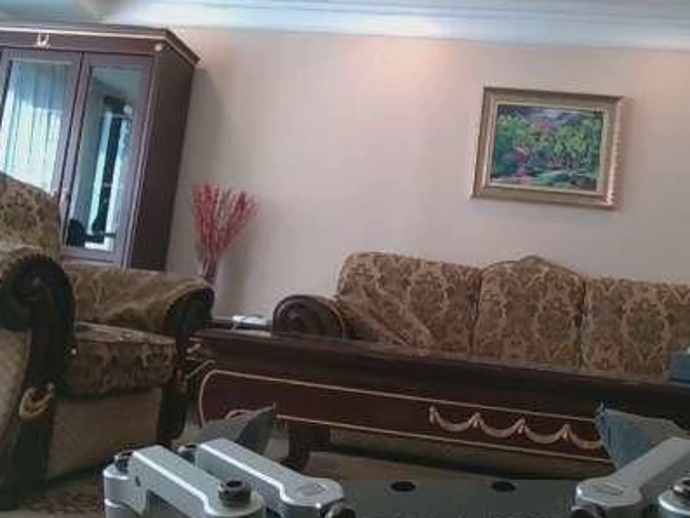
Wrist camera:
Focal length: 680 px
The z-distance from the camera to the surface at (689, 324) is 314 centimeters.
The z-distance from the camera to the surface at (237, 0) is 429 centimeters.
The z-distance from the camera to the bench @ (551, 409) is 161 centimeters.
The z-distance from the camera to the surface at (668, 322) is 320 centimeters.
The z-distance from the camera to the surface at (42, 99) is 409 centimeters.
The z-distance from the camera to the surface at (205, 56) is 432 centimeters.
